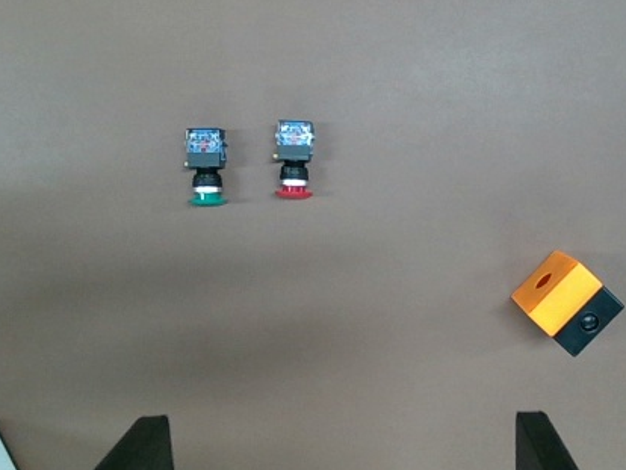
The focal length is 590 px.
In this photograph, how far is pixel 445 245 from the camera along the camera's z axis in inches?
24.62

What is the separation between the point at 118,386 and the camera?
68.6cm

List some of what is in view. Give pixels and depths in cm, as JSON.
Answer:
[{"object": "red button", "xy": [295, 162], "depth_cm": 60.7}, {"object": "orange block", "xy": [566, 299], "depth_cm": 54.5}, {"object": "green button", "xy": [206, 168], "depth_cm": 61.7}]

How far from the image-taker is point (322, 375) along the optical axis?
661 mm

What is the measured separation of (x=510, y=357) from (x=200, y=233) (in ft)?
1.205

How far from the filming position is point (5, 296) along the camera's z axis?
68.3 centimetres

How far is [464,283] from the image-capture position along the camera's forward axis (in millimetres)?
629

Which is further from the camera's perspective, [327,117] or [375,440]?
[375,440]

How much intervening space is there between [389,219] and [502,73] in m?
0.197

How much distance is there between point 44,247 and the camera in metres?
0.670

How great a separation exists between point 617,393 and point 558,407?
0.225 ft

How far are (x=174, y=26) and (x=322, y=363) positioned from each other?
1.293ft

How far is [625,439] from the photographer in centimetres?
63.8

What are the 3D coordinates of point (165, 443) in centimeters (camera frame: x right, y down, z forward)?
(-3.8, 5.5, 16.1)

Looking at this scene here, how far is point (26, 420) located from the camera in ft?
2.305

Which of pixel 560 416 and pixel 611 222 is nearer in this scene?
pixel 611 222

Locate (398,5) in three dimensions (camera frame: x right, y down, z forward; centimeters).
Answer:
(8.9, -23.9, 59.2)
